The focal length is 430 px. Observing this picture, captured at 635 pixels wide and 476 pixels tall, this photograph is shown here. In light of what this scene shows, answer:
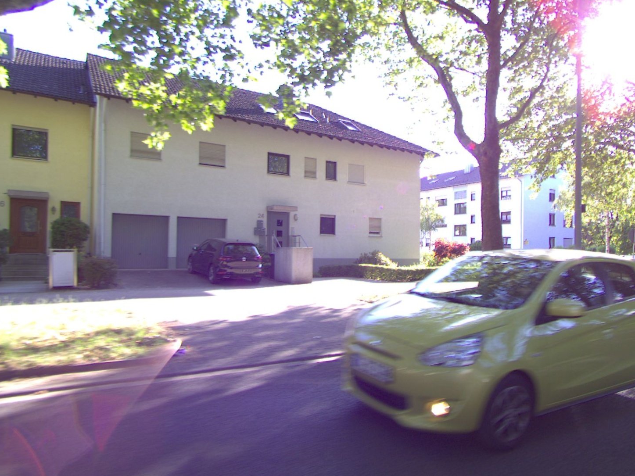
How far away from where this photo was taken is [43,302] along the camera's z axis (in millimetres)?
8660

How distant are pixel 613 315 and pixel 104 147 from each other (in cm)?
1752

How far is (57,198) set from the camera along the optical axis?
686 inches

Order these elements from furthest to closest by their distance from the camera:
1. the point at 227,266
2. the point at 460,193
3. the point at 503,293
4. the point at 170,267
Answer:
the point at 460,193, the point at 170,267, the point at 227,266, the point at 503,293

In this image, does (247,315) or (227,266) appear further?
(227,266)

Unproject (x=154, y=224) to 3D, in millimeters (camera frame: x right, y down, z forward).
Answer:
(-6805, -544, 18169)

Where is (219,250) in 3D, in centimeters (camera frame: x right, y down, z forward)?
(-319, 40, 1408)

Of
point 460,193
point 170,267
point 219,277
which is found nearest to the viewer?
point 219,277

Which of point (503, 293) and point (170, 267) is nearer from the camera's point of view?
point (503, 293)

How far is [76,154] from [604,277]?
18645mm

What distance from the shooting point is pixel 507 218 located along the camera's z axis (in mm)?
51007

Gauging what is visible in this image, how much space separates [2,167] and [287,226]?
37.9ft

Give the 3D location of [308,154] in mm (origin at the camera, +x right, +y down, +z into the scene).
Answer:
(-434, -4030, 21812)

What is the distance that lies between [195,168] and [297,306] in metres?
11.4

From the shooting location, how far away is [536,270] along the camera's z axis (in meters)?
5.28

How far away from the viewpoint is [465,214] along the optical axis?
184 ft

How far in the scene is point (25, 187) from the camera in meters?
16.2

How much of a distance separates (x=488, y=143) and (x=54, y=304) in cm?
1066

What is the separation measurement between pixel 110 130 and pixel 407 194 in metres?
15.7

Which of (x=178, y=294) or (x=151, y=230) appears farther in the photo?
(x=151, y=230)

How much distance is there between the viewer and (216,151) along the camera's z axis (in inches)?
760

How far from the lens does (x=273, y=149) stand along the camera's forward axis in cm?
2069

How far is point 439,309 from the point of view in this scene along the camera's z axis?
13.3 feet
